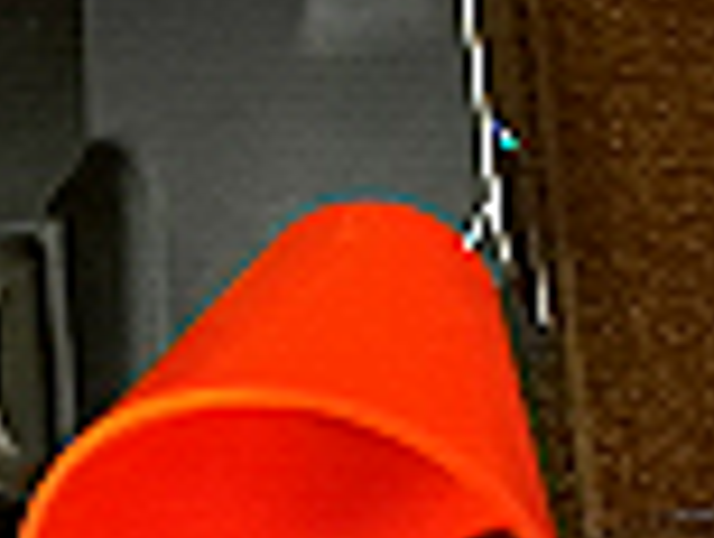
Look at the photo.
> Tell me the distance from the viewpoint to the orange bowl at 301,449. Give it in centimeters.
About 17.4 cm.
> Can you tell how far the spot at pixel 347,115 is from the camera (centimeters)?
About 43.9 cm.
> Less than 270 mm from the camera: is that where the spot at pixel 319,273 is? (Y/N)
Y.
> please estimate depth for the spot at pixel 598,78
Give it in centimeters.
About 68.9 cm.
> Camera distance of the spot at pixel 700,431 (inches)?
About 26.6 in.
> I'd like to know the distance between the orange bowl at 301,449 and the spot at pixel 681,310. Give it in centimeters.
About 57.4 cm.
